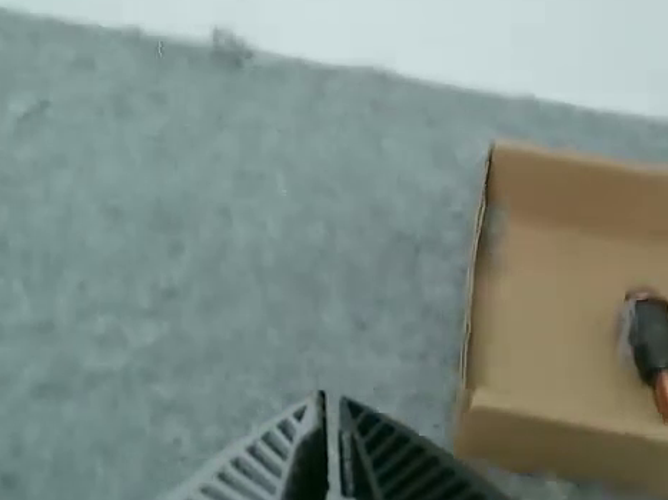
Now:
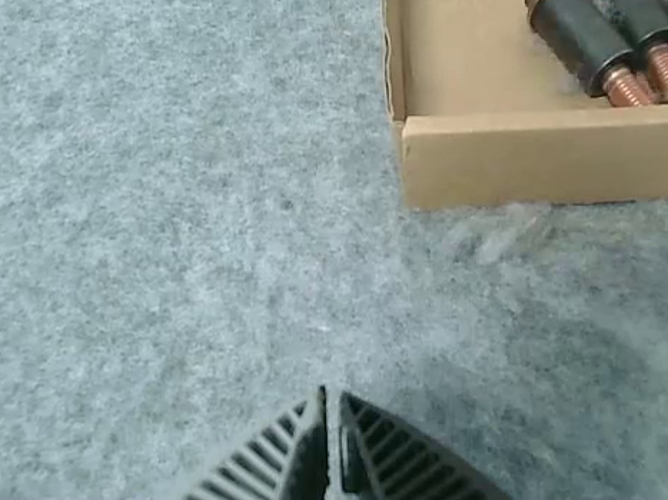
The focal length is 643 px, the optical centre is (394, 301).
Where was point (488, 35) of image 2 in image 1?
[535, 330]
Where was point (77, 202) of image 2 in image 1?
[167, 387]
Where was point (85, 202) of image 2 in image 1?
[174, 389]
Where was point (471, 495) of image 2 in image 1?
on the gripper
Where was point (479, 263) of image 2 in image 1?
out of view
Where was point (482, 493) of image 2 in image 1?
on the gripper
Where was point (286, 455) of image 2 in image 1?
on the gripper
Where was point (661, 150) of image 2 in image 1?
out of view
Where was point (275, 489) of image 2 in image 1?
on the gripper
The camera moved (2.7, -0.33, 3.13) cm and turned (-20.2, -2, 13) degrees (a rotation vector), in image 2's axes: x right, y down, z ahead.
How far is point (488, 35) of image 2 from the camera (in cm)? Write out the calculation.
Match in image 1: (535, 330)
Lens distortion: small
Corrected for the turn = (535, 330) rotated by (20.2, 2, -13) degrees = (544, 60)
Shift in x = 544 - 488 = 56 px
Pixels from centre = 544 - 394 = 150 px
Depth = (focal length · move right - pixels from centre · move ahead) / shift = (643 · 2.7 - 150 · 3.13) / 56 = (1736.1 - 469.5) / 56 = 1266.6 / 56 = 22.6 cm
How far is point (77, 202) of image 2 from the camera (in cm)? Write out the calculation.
Match in image 1: (167, 387)
Lens distortion: small
Corrected for the turn = (167, 387) rotated by (20.2, 2, -13) degrees = (191, 206)
Shift in x = 191 - 77 = 114 px
Pixels from centre = 191 - 394 = -203 px
Depth = (focal length · move right - pixels from centre · move ahead) / shift = (643 · 2.7 - (-203) · 3.13) / 114 = (1736.1 - (-635.39)) / 114 = 2371.49 / 114 = 20.8 cm
